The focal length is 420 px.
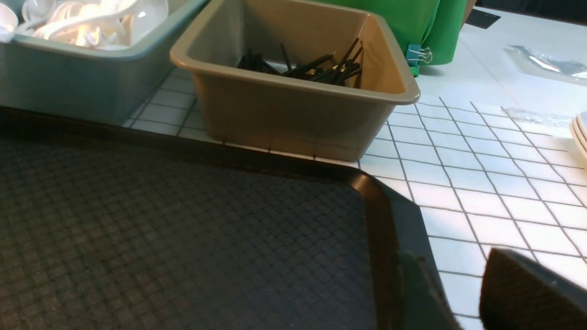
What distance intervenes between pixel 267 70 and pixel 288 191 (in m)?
0.272

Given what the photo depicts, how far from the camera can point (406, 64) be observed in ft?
1.453

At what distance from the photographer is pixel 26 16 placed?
48.3 cm

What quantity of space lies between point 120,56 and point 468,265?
0.331m

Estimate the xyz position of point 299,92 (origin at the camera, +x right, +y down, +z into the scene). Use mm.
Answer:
(-2, -70, 363)

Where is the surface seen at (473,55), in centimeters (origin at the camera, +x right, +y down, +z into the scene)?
(33.5, -22.9, 81.3)

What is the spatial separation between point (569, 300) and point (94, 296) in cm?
25.2

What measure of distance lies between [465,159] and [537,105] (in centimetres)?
26.1

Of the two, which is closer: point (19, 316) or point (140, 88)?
point (19, 316)

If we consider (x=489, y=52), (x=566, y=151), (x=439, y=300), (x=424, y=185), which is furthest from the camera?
(x=489, y=52)

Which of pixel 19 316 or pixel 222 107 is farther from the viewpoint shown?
pixel 222 107

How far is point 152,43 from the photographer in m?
0.380

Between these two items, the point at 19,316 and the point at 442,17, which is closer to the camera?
the point at 19,316

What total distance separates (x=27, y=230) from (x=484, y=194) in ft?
1.308

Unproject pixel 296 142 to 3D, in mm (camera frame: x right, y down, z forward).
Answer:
(-5, -30, 421)

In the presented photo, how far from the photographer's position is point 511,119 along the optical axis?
0.587m

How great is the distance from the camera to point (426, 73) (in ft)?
2.261

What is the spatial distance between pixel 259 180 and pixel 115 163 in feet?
0.410

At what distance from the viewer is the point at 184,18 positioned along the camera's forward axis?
0.453 metres

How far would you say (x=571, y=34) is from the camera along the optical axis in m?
1.108

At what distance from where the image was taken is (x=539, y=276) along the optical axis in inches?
3.61

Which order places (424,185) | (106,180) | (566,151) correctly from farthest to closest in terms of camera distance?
(566,151)
(424,185)
(106,180)

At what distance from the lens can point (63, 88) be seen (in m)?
0.381
